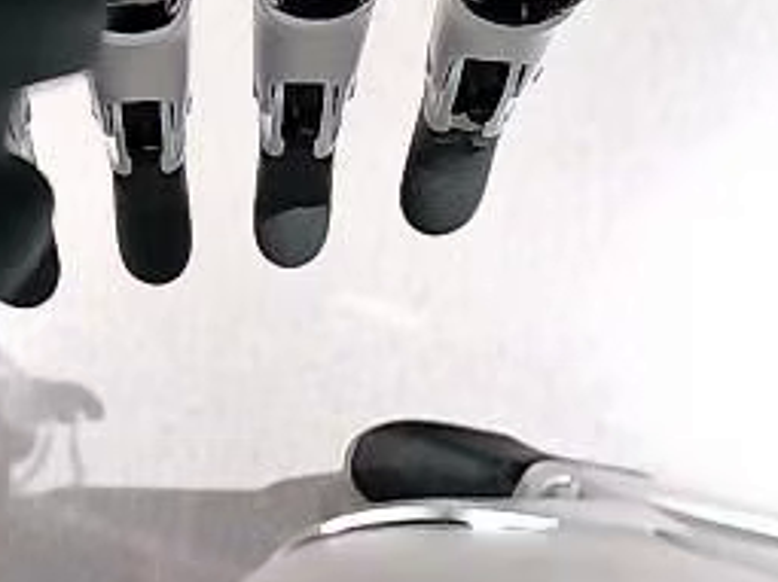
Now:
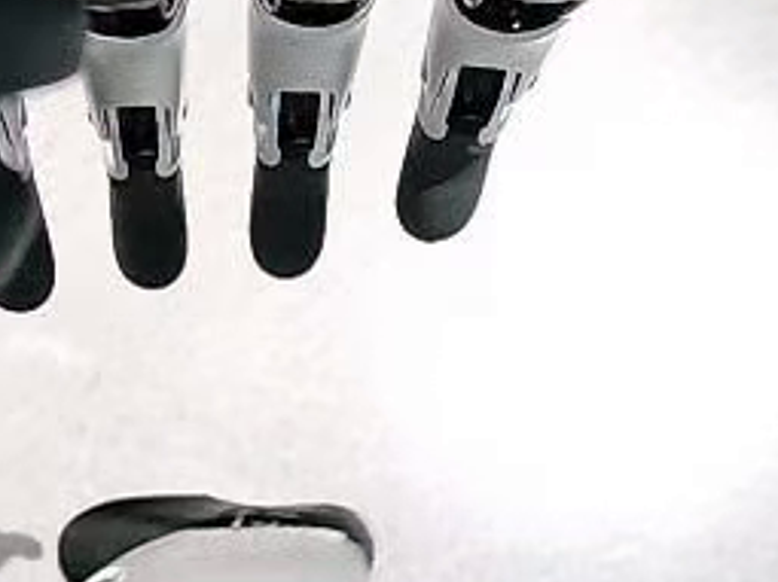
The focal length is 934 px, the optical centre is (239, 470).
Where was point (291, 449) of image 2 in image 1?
[611, 401]
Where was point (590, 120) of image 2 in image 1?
out of view
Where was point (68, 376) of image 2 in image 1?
[403, 276]
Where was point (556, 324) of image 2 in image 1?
out of view
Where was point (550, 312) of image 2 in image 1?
out of view
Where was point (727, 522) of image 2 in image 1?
out of view
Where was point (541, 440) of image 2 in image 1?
out of view
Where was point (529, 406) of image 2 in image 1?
out of view
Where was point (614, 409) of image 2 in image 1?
out of view
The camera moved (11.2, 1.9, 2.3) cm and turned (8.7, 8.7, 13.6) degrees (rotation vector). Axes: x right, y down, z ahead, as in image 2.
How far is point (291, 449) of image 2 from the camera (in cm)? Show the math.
Same point in image 1: (611, 401)
Lens distortion: small
With the camera's turn undone = (611, 401) rotated by (-8.7, -8.7, -13.6) degrees = (446, 477)
Shift in x = 446 - 291 = 155 px
Pixels from centre = 446 - 239 = 207 px
Depth = (focal length · move right - pixels from centre · move ahead) / shift = (934 · 11.2 - 207 · 2.3) / 155 = (10460.8 - 476.1) / 155 = 9984.7 / 155 = 64.4 cm
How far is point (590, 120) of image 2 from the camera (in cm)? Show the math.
Same point in image 1: out of view, so can't triangulate
Estimated depth ≈ 62.8 cm
